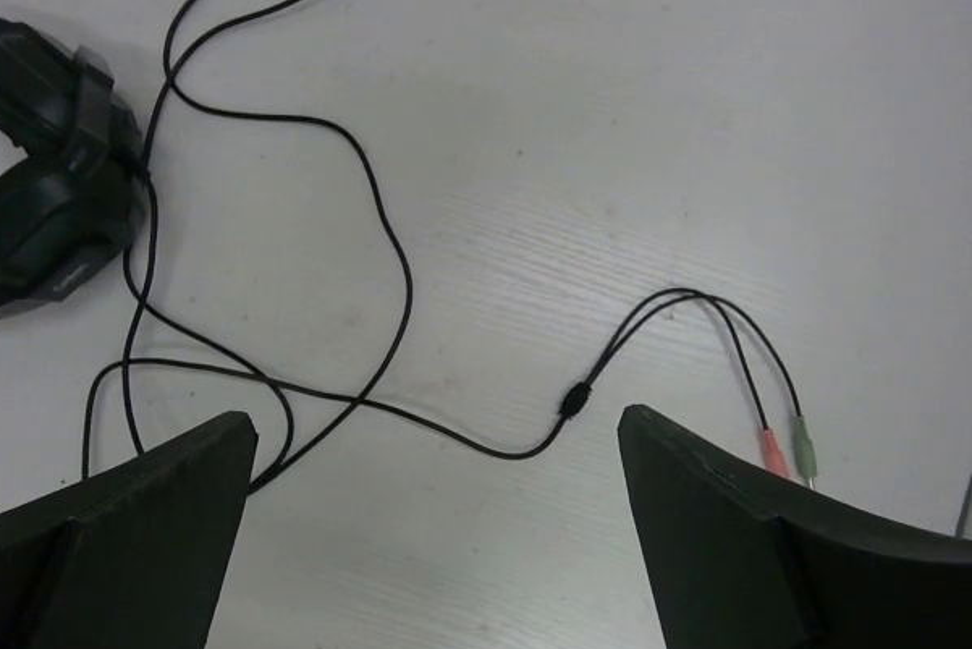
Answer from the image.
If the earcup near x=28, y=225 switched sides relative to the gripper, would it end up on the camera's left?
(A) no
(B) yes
(A) no
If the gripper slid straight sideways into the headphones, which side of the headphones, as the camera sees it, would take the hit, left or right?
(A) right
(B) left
(A) right
